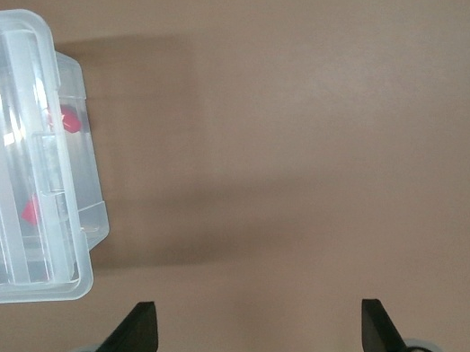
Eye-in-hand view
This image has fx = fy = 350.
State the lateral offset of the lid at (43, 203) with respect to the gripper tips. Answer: left by 31.8 centimeters
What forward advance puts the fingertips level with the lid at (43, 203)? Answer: around 31.8 centimeters
